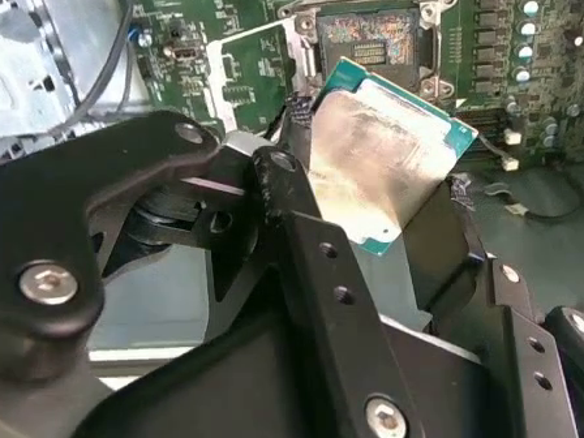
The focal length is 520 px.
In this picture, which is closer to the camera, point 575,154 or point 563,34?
point 563,34

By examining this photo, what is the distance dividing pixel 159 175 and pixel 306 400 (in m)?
0.05

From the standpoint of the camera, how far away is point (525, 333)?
93 mm

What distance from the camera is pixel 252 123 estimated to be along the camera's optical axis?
343 millimetres

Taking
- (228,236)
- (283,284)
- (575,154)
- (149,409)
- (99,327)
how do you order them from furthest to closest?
(575,154), (99,327), (228,236), (283,284), (149,409)

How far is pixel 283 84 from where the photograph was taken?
0.32 meters

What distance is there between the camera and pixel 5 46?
9.42 inches

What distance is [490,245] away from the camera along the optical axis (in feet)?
0.97

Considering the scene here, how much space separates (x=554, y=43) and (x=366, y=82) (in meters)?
0.22

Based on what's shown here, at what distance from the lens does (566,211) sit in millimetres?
304

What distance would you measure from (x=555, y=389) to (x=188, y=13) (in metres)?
0.28

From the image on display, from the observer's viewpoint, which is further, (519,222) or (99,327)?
(519,222)

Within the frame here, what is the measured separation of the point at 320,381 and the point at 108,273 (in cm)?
4.8

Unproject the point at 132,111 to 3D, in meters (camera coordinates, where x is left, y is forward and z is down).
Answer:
(0.110, 0.365, -0.075)

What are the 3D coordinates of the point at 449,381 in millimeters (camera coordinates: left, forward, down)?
(-25, 82, 26)

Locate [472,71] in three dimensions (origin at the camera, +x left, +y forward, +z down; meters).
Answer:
(-0.110, 0.305, -0.090)

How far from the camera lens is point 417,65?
30.4 centimetres

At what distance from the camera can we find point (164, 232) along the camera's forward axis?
10.3 cm

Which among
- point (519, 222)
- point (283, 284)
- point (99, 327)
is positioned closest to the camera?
point (283, 284)

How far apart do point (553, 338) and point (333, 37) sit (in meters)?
0.24

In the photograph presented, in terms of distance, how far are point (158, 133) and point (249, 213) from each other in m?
0.02

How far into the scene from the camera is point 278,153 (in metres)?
0.12

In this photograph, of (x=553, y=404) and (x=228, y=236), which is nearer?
(x=553, y=404)
